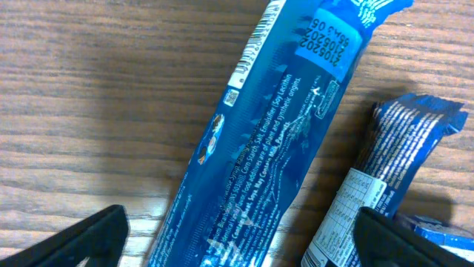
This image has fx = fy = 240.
The lateral and vertical move bringing the gripper in line with the blue packet near x=449, y=236 is 10.2cm right and 2.3cm down.
Looking down the gripper's axis, the fingertips are behind the blue packet near x=449, y=236 by 1.1cm.
